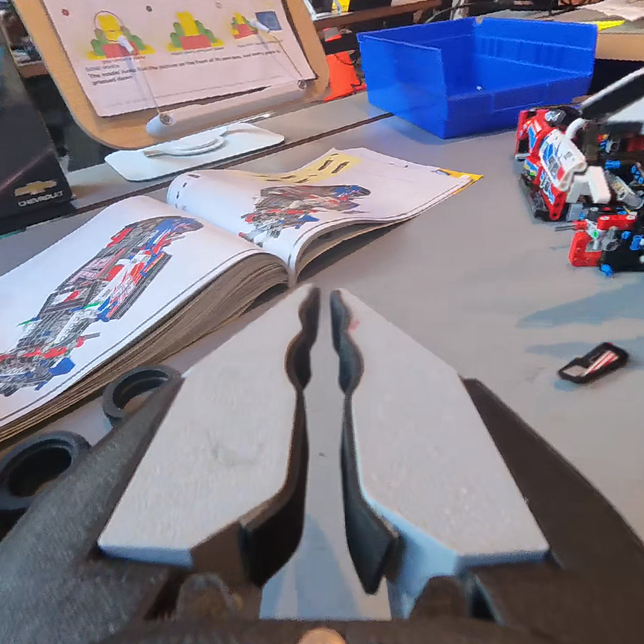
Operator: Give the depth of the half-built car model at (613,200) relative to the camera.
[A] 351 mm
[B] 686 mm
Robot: A
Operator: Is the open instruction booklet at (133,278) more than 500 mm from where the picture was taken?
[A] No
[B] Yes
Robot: A
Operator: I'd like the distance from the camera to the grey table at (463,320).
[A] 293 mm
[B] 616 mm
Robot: A
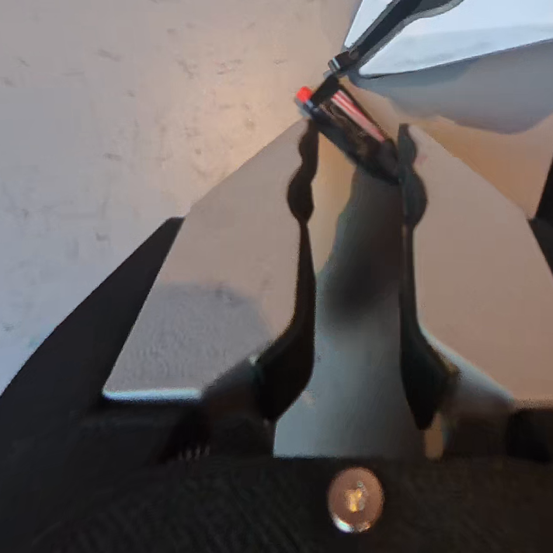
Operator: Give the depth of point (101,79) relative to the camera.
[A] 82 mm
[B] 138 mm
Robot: B
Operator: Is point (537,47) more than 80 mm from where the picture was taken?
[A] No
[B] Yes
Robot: B
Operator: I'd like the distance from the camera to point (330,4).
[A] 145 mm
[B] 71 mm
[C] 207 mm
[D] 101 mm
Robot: A
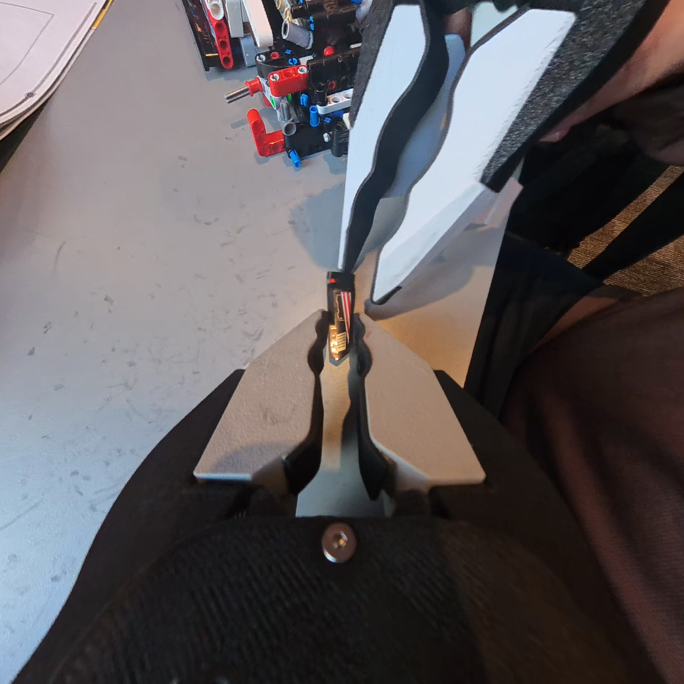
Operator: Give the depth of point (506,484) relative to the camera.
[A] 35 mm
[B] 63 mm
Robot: B
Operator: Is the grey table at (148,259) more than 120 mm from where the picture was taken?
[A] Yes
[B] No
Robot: A
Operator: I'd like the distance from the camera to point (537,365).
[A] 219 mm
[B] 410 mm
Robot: A
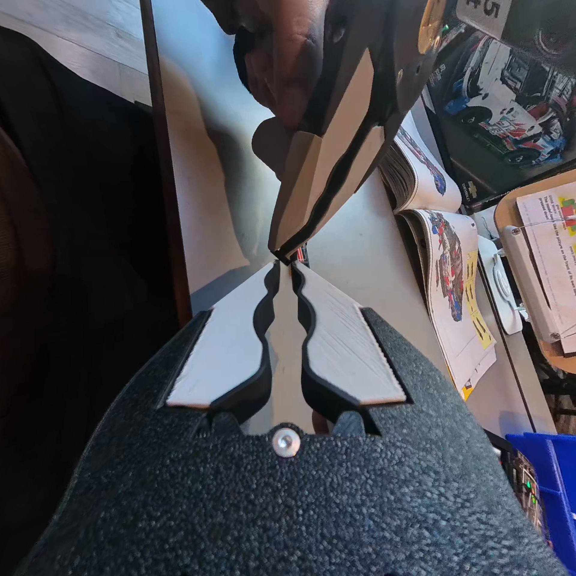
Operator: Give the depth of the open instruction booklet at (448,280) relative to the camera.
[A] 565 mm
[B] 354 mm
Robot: B
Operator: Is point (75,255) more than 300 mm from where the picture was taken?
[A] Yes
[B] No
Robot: B
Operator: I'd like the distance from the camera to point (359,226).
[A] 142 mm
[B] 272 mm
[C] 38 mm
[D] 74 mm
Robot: B
